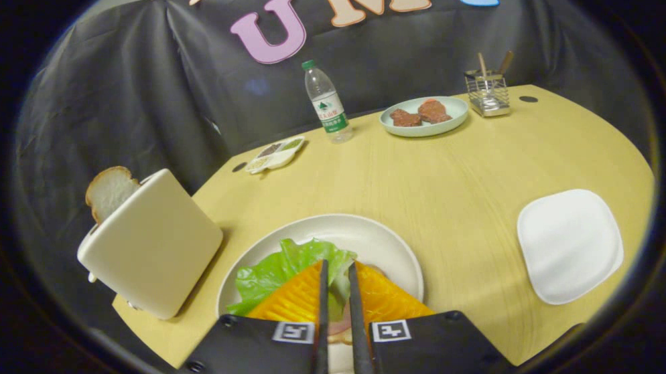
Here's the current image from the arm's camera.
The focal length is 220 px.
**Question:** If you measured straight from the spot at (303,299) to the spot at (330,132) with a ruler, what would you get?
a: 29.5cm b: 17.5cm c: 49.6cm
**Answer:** c: 49.6cm

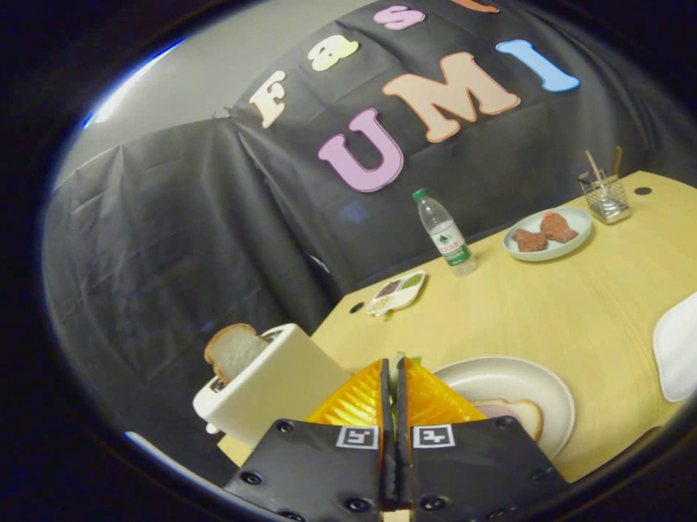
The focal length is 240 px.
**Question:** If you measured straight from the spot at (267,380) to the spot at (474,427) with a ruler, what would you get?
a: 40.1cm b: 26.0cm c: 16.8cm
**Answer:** b: 26.0cm

